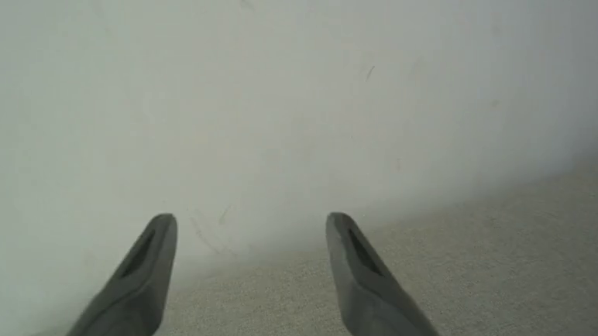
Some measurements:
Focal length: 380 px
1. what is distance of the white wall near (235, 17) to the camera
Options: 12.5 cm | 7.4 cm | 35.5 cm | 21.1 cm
35.5 cm
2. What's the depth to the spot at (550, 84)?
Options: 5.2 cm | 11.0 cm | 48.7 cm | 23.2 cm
48.7 cm
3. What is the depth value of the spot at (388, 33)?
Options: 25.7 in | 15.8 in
15.8 in
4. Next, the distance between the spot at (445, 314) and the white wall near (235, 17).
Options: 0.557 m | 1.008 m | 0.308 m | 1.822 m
0.308 m
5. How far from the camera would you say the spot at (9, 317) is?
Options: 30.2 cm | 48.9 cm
48.9 cm
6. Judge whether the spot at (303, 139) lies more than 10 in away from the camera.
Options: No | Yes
Yes
